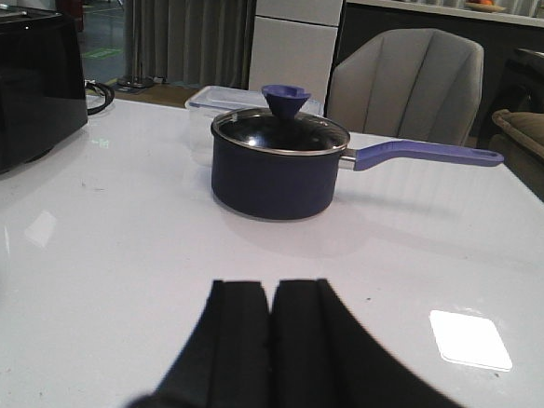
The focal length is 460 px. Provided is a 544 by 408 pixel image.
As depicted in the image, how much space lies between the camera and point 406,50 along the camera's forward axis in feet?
5.050

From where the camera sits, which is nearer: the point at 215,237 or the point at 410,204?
the point at 215,237

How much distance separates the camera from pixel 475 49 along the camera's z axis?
1.411 meters

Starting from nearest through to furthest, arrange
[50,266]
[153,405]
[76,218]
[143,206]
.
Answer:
[153,405]
[50,266]
[76,218]
[143,206]

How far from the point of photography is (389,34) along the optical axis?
1.551 metres

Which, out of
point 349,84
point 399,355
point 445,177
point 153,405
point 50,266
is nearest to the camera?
point 153,405

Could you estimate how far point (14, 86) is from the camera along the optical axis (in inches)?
21.02

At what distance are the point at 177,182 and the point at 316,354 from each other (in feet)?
1.758

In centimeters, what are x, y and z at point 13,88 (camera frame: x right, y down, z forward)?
(-30.4, -13.7, 53.4)

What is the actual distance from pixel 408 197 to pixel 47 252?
1.531ft

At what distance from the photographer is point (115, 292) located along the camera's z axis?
0.394 m

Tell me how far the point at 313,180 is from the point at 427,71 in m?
1.169

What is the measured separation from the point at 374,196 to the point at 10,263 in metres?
0.449

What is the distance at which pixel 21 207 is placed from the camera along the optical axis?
1.641 feet

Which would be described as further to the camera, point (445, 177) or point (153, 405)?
point (445, 177)

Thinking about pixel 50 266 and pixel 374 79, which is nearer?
pixel 50 266

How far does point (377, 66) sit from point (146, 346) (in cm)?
141.8

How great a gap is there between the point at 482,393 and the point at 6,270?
0.398m

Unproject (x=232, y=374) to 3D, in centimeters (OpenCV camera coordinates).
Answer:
(-0.7, 3.0, 8.2)

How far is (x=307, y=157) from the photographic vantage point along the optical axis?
19.81 inches

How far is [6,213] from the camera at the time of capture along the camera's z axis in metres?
0.485

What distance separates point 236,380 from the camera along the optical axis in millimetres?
81

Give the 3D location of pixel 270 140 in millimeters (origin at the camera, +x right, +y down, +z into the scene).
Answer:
(-2, -72, 518)
